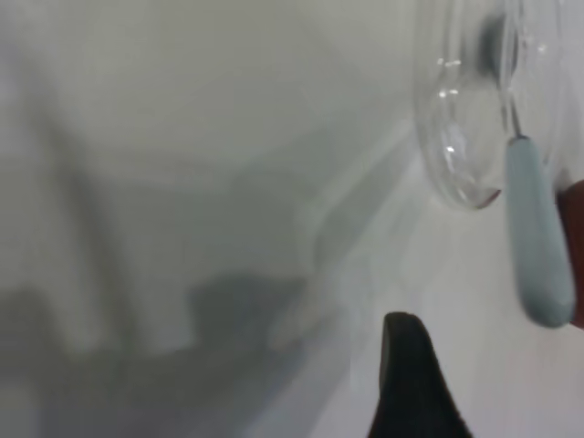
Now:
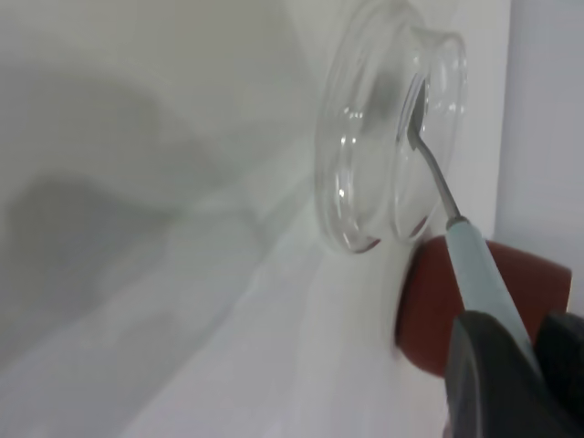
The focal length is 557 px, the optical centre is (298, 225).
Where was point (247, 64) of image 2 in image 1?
[329, 34]
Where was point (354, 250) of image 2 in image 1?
[475, 206]
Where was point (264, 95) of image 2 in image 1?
[350, 61]
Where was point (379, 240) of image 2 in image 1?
[499, 191]
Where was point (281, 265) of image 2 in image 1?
[397, 226]
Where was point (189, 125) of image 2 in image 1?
[282, 103]
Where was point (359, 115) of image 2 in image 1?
[456, 63]
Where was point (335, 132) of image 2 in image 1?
[432, 88]
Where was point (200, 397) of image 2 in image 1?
[337, 358]
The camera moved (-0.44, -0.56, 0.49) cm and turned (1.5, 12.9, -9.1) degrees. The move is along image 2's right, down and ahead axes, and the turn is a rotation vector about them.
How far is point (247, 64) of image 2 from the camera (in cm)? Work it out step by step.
Same point in image 1: (329, 34)
Lens distortion: small
Without the rotation = (329, 34) rotated by (-1.5, -12.9, 9.1) degrees = (232, 46)
Shift in y = 46 - 64 = -18 px
Pixels from centre = 46 - 225 = -179 px
Depth = (focal length * move down - pixels from centre * move ahead) / shift = (557 * (-0.56) - (-179) * 0.49) / (-18) = (-311.92 - (-87.71)) / (-18) = -224.21 / (-18) = 12.5 cm
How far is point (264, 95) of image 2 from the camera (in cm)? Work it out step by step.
Same point in image 1: (350, 61)
Lens distortion: small
Without the rotation = (350, 61) rotated by (-1.5, -12.9, 9.1) degrees = (249, 77)
Shift in y = 77 - 95 = -18 px
Pixels from centre = 77 - 225 = -148 px
Depth = (focal length * move down - pixels from centre * move ahead) / shift = (557 * (-0.56) - (-148) * 0.49) / (-18) = (-311.92 - (-72.52)) / (-18) = -239.4 / (-18) = 13.3 cm
